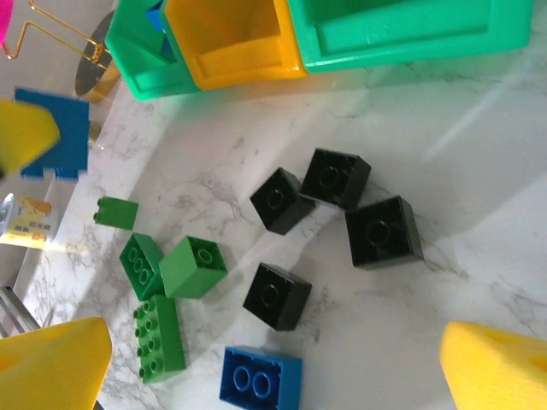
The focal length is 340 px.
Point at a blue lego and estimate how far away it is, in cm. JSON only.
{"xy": [261, 379], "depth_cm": 20.0}
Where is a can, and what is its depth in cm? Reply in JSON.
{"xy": [29, 221], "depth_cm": 48.6}
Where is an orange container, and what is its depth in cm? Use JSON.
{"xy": [253, 55], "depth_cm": 24.7}
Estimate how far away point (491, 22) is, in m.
0.150
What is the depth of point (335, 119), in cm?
23.7
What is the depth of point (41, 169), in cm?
16.7
